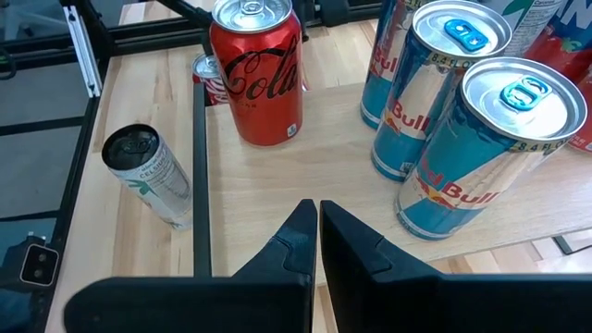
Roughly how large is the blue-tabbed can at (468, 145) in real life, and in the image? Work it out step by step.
True size ~ 13.4 cm
Edges: (395, 206), (557, 73)
Size in the image = sqrt((557 - 395)**2 + (206 - 73)**2) = 210 px
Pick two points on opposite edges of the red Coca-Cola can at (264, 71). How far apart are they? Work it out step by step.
True size ~ 5.8 cm
Edges: (221, 73), (299, 71)
Size in the image = sqrt((299 - 221)**2 + (73 - 71)**2) = 78 px
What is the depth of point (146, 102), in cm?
52.9
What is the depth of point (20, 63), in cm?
58.7
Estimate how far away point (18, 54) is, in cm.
59.9
